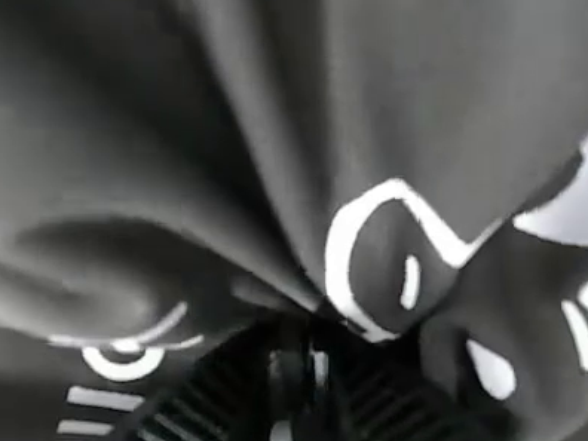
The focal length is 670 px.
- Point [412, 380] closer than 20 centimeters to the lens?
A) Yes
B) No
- A) Yes
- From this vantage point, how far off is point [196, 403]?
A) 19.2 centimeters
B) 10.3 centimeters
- B) 10.3 centimeters
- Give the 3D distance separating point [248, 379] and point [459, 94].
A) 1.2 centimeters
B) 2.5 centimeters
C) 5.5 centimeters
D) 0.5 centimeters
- C) 5.5 centimeters
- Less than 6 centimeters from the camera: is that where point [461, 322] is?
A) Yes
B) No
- B) No
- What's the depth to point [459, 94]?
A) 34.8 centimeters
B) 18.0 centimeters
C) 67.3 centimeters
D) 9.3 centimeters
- D) 9.3 centimeters
